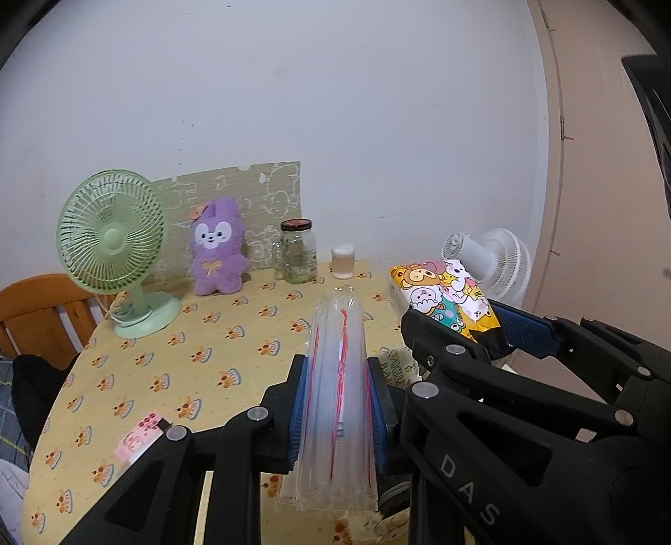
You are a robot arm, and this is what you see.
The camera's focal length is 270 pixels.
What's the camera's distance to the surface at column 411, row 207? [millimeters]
About 784 mm.
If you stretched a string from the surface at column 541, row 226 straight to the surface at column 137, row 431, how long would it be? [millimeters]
That's roughly 1451 mm.
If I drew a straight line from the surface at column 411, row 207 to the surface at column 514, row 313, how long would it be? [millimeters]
714 mm
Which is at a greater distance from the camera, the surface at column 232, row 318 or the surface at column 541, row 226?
The surface at column 541, row 226, it's more distant.
